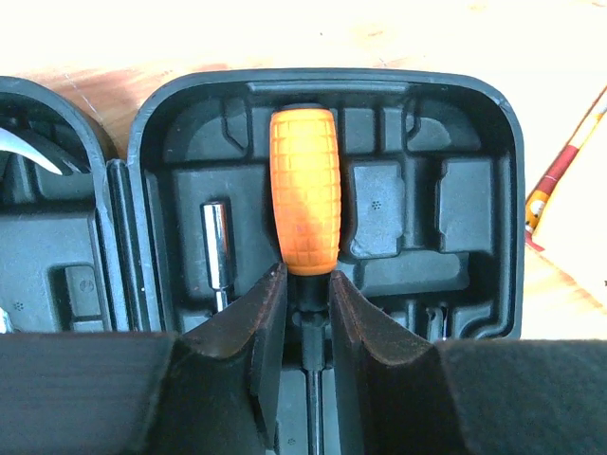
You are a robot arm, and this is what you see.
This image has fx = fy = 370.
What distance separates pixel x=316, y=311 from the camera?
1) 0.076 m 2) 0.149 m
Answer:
2)
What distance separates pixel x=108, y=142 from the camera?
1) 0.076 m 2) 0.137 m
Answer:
2)
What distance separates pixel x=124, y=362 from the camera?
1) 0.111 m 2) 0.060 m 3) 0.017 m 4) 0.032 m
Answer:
4)
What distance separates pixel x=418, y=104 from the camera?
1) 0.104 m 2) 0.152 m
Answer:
2)
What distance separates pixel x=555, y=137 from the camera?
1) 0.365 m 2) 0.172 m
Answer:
2)
